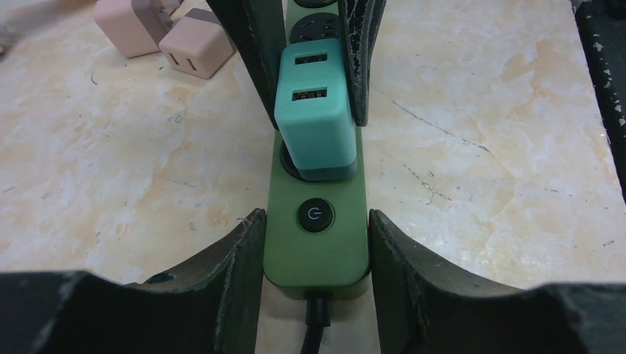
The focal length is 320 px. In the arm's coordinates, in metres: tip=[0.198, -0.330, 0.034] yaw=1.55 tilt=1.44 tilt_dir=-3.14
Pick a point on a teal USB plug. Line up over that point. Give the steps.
Teal USB plug: at (311, 110)
Spot straight below the gripper: (318, 218)
Gap right in the picture ≈ 0.008 m (measured in the arm's xy plane; from this camera angle, the point appears left of the landing spot)
Gap up in the picture ≈ 0.013 m
Picture right, in the arm's axes = (cos(yaw), sin(yaw)) = (cos(1.55), sin(1.55)) = (0.021, 1.000)
Picture up, in the arm's axes = (-sin(yaw), cos(yaw)) = (-1.000, 0.021)
Move = gap right × picture right + gap up × picture up = 0.008 × (0.021, 1.000) + 0.013 × (-1.000, 0.021) = (-0.013, 0.008) m
New position = tip + move = (0.198, -0.330) + (-0.013, 0.008) = (0.185, -0.322) m
Length of the move = √((-0.013)² + 0.008²) = 0.015 m
Lined up before the move (within 0.02 m)? 0.015 < 0.02, so yes
